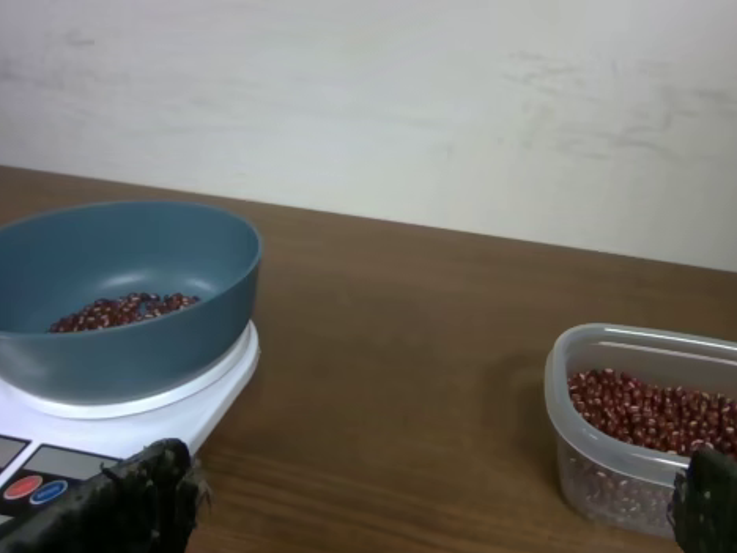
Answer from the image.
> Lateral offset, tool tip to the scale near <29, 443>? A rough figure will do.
left 23cm
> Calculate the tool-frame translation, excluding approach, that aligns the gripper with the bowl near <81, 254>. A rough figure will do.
left 26cm, down 6cm
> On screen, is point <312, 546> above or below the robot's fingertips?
below
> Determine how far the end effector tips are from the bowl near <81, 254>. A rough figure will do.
37cm
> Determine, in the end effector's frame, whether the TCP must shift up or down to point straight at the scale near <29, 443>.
down
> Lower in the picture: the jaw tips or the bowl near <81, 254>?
the jaw tips
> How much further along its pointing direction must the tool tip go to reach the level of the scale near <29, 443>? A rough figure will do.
14cm
